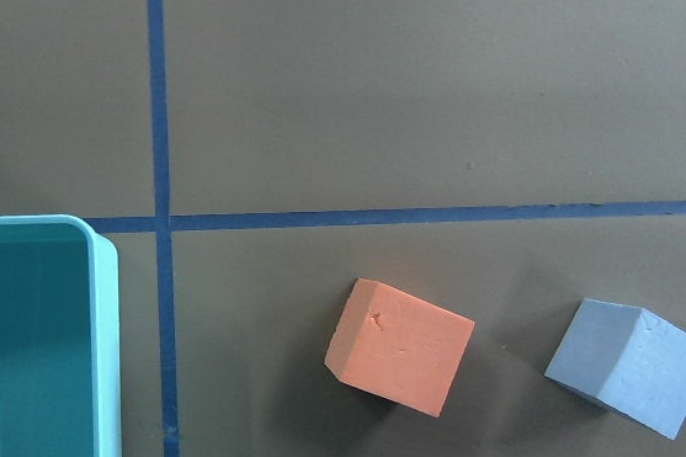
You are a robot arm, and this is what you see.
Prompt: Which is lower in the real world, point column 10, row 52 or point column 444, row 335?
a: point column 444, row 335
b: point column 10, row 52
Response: b: point column 10, row 52

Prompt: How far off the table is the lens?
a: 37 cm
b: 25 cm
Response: a: 37 cm

